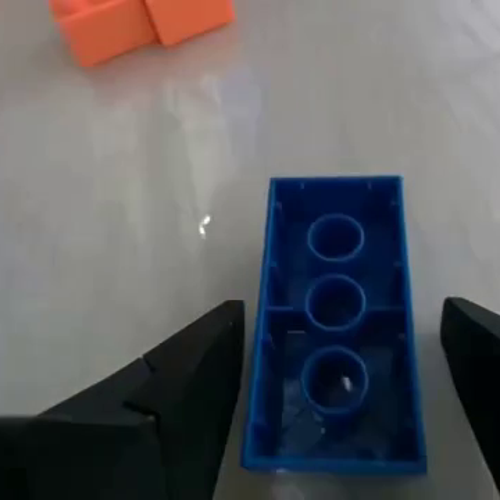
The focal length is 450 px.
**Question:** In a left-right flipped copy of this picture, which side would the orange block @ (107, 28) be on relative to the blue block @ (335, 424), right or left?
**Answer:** right

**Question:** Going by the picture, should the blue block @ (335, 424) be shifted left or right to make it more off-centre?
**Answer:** right

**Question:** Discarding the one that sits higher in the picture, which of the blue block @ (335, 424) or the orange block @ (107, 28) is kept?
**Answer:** the blue block

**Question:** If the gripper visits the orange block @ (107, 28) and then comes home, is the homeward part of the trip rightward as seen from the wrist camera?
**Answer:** yes

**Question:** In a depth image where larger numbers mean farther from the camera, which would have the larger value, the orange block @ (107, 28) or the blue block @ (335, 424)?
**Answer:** the orange block

